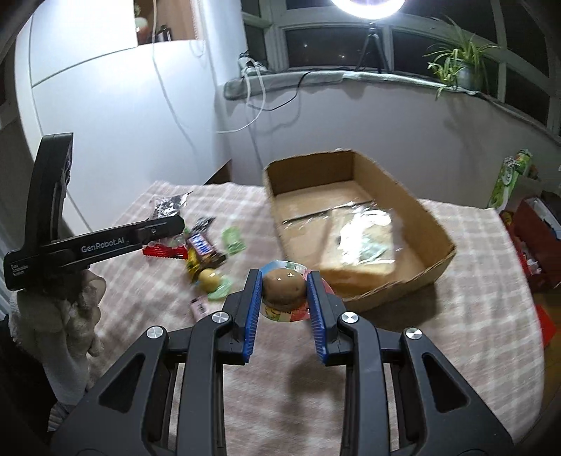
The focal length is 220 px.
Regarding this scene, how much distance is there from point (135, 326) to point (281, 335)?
184 mm

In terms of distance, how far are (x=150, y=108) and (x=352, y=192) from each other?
53.8 centimetres

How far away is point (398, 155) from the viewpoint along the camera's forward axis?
62.8 cm

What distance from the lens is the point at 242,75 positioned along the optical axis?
2.291ft

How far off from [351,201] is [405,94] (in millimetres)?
471

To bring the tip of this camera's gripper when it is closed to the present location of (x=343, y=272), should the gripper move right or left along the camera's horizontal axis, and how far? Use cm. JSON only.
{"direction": "right", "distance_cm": 5.8}

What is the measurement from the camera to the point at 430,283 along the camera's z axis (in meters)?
0.196

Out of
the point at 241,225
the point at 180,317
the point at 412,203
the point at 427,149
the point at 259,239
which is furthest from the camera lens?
the point at 427,149

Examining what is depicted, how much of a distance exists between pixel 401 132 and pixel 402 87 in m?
0.149

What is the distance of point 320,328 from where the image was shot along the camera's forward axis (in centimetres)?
7.4

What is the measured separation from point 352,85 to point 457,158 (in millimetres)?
437

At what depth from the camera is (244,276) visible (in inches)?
10.10

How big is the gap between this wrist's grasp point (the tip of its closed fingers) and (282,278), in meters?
0.016

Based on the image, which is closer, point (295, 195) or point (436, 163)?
point (295, 195)

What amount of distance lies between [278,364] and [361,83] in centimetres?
70.0

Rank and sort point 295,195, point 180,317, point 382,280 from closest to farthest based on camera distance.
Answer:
1. point 382,280
2. point 180,317
3. point 295,195

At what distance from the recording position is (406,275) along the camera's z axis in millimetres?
217

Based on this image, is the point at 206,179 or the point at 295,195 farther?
the point at 206,179

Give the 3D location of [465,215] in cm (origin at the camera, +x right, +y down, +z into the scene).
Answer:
(32.0, -1.1, 27.6)

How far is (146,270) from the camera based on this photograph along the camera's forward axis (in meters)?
0.275

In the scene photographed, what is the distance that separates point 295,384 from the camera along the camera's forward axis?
152 mm

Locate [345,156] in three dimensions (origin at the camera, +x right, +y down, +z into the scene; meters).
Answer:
(0.111, -0.114, 0.357)

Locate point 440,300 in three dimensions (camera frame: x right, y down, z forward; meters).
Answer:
(0.182, 0.090, 0.186)

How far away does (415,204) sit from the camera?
0.756ft

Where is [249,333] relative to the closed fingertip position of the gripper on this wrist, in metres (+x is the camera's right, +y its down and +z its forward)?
(-0.013, 0.005, -0.056)

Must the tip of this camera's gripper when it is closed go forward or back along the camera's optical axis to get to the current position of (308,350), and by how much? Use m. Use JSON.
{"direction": "forward", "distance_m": 0.047}

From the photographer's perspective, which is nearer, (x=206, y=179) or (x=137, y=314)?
(x=137, y=314)
